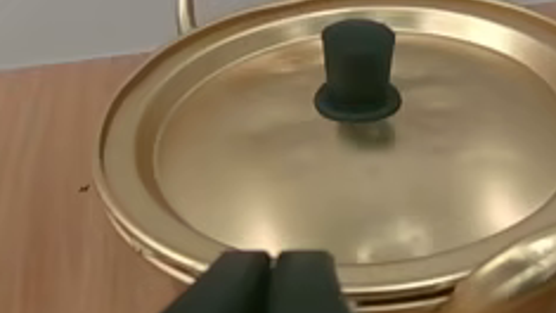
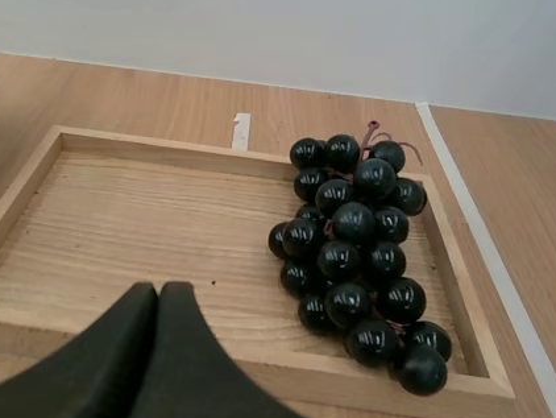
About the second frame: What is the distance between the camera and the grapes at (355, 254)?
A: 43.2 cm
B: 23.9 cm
B
